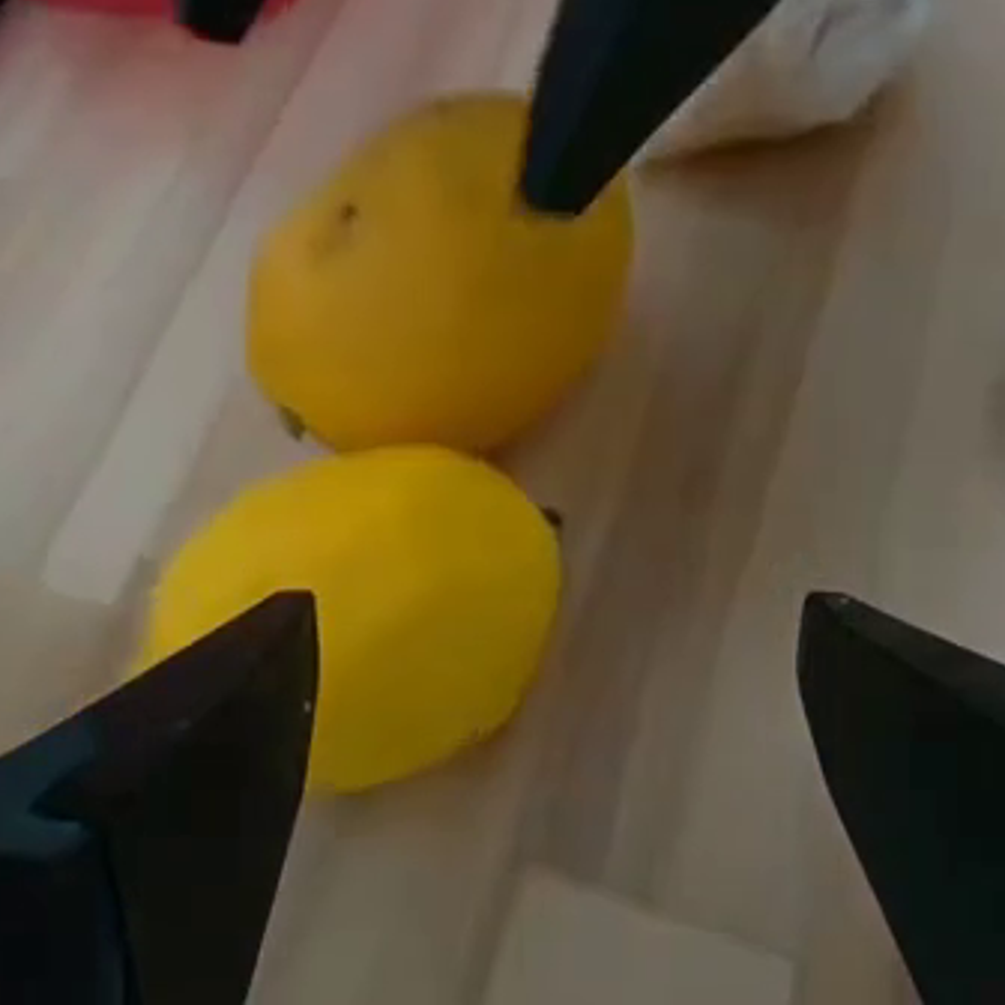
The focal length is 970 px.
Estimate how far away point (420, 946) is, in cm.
15.4
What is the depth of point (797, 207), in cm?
20.1
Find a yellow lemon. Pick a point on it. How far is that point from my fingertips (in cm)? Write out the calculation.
Where the fingertips would meet: at (575, 645), depth ≈ 11.0 cm
Yellow lemon: at (402, 530), depth ≈ 14.3 cm
Forward = object depth − fingertip depth = 14.3 − 11.0 = 3.3 cm
Right of the fingertips ≈ -2.2 cm
Down from the fingertips ≈ -1.1 cm
Distance = √(forward² + right² + down²) = √(3.3² + (-2.2)² + (-1.1)²) = 4.1 cm
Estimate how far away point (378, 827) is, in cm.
16.5
